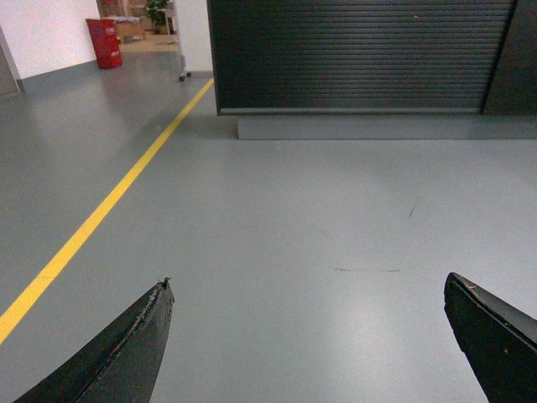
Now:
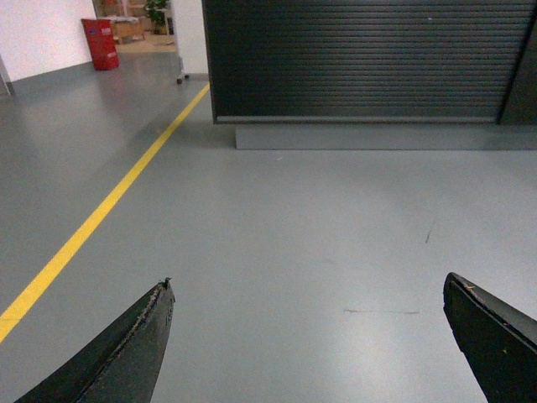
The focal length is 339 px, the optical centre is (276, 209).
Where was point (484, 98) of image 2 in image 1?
[468, 90]
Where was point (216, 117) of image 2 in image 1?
[220, 109]
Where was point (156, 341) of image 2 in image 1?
on the gripper
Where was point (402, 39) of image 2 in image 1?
[392, 35]
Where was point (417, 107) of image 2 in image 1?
[407, 98]
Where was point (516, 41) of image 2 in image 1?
[495, 37]
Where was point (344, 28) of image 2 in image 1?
[338, 26]
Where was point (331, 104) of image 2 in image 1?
[326, 96]
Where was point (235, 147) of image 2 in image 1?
[237, 137]
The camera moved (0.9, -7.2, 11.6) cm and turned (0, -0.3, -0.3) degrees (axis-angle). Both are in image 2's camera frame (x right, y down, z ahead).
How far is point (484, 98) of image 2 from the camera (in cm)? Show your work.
Match in image 1: (468, 90)
Lens distortion: small
With the camera's turn undone = (468, 90) rotated by (0, 0.3, 0.3) degrees = (471, 91)
Disparity in x = 471 - 484 = -13 px
Pixels from centre = 471 - 276 = 195 px
Depth = (focal length · move right - pixels from centre · move ahead) / disparity = (339 · 0.9 - 195 · 11.6) / (-13) = (305.1 - 2262) / (-13) = -1956.9 / (-13) = 150.5 cm
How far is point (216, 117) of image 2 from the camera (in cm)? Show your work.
Match in image 1: (220, 109)
Lens distortion: small
With the camera's turn undone = (220, 109) rotated by (0, 0.3, 0.3) degrees = (222, 109)
Disparity in y = 109 - 117 = -8 px, too small to triangulate
Depth ≈ 154.9 cm
